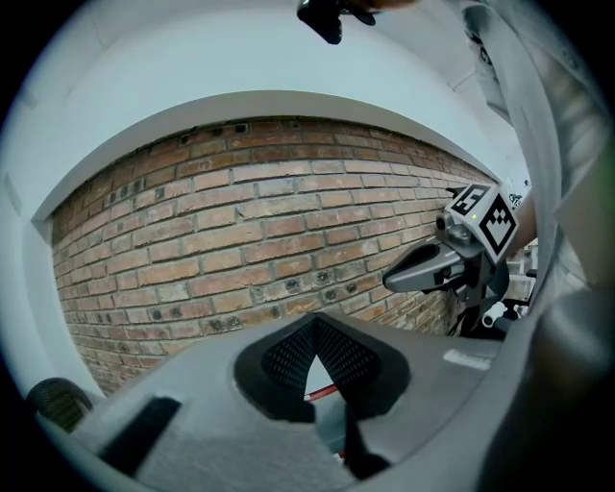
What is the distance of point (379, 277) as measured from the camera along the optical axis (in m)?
0.49

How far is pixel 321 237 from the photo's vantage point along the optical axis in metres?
0.43

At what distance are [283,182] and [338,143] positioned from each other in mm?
262

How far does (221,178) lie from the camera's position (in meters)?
0.36

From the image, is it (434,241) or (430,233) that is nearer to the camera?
(434,241)

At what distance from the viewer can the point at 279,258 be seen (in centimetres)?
40.2

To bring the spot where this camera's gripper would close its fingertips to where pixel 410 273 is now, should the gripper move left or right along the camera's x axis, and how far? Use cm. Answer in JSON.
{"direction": "right", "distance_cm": 11.9}

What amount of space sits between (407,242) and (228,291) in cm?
67.1

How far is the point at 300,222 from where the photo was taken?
0.42 metres

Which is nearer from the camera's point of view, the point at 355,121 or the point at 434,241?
the point at 434,241

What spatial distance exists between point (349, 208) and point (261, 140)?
14.13 inches

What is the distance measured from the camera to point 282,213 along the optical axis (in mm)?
406

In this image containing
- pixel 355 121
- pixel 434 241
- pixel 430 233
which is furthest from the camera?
pixel 430 233

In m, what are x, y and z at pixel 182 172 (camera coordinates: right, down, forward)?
(-0.381, -0.216, 0.324)

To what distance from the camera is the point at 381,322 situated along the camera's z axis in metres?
0.49

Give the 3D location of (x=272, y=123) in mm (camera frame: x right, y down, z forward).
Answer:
(-124, -409, 397)

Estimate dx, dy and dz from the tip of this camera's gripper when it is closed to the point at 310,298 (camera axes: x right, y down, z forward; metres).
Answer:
(-0.003, 0.109, 0.308)

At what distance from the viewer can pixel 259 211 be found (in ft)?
1.27

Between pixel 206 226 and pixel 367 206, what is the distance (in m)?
0.51

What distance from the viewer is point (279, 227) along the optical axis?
1.313 feet

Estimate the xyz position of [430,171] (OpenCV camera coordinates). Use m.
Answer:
(0.664, -0.401, 0.609)

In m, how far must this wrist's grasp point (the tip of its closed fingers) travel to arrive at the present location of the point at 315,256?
0.32

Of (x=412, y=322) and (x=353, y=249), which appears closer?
(x=353, y=249)

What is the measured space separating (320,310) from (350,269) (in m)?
0.16

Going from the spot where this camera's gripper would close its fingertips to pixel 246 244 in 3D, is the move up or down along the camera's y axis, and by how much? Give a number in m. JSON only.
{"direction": "up", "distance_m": 0.053}

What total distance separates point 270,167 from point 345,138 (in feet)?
1.02

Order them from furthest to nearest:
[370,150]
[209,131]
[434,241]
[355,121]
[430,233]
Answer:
[430,233]
[370,150]
[355,121]
[209,131]
[434,241]
